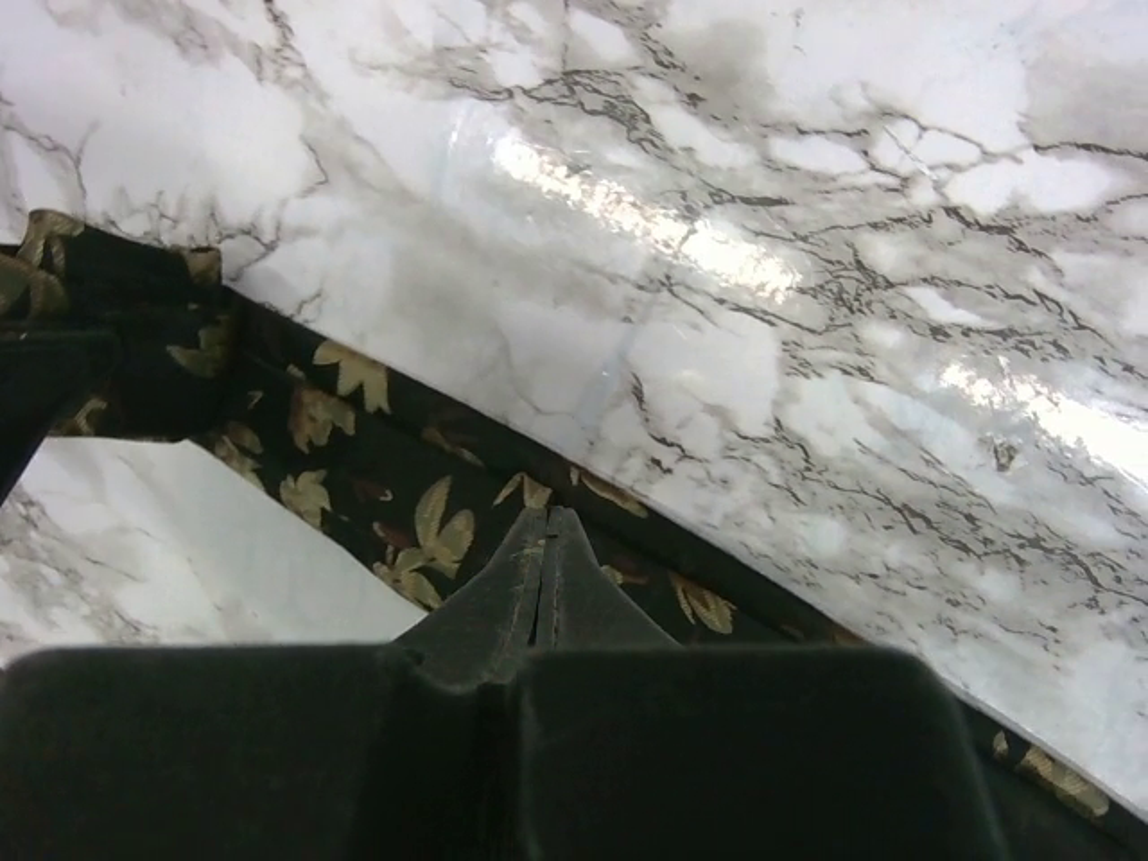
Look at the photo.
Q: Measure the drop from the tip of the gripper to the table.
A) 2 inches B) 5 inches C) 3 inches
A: A) 2 inches
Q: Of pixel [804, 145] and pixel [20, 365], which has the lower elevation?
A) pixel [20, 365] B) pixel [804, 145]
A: B) pixel [804, 145]
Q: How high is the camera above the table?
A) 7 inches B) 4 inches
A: A) 7 inches
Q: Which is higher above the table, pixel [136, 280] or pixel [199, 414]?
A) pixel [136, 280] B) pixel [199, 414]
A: A) pixel [136, 280]
